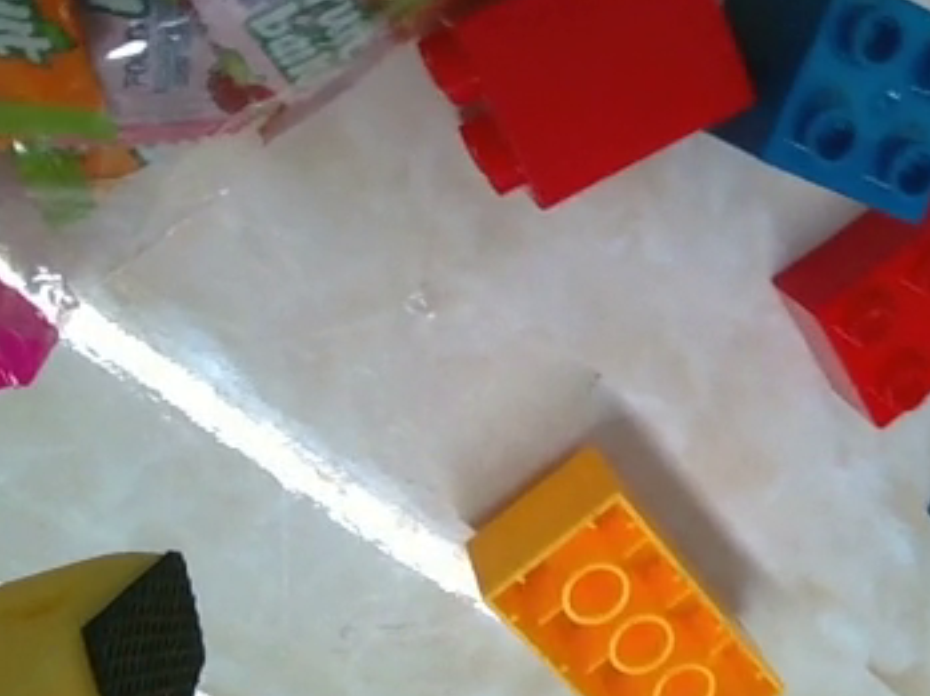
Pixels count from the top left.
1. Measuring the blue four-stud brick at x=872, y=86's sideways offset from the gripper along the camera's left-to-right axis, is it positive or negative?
positive
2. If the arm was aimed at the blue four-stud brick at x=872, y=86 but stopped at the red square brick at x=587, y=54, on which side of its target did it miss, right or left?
left
